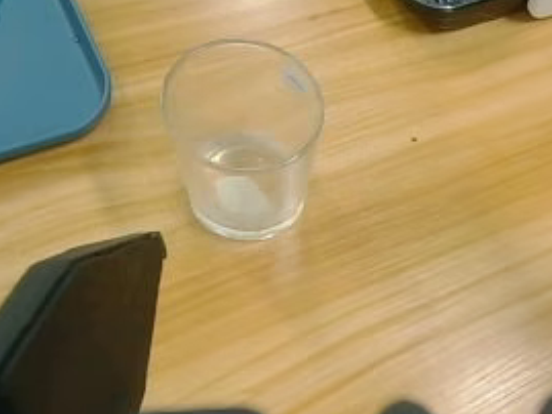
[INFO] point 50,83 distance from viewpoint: 38.8 cm
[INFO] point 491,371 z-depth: 32.0 cm
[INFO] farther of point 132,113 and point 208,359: point 132,113
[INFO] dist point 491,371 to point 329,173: 15.2 cm
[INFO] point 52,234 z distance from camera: 34.9 cm
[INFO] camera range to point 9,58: 39.4 cm
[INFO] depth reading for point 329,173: 37.4 cm
